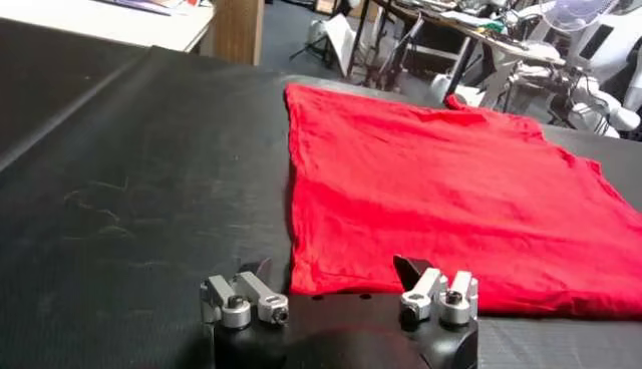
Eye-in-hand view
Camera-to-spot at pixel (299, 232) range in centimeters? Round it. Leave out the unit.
28

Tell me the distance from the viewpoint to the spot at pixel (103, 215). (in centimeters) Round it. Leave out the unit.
26

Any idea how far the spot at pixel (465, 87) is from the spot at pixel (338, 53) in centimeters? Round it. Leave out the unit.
116

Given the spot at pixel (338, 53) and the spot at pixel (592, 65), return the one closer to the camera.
spot at pixel (592, 65)

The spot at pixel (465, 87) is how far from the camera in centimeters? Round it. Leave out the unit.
275

